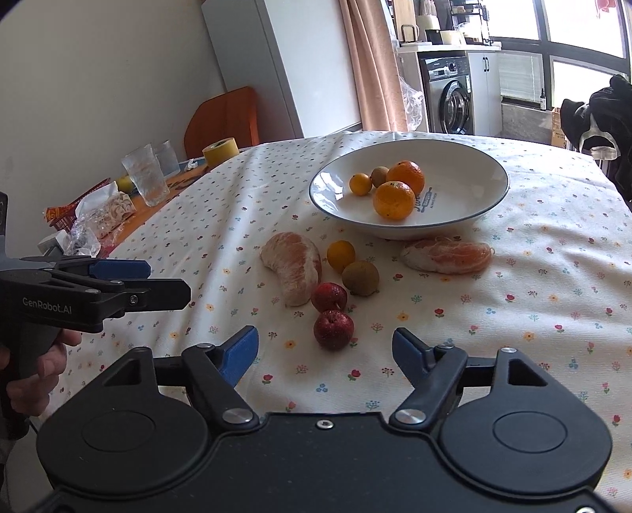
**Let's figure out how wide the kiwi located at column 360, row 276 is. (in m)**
Around 0.027 m

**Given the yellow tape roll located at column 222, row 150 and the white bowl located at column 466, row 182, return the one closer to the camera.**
The white bowl

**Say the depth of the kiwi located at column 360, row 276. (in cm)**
Around 21.2 cm

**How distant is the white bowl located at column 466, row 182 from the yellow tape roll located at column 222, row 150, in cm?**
Around 51.1 cm

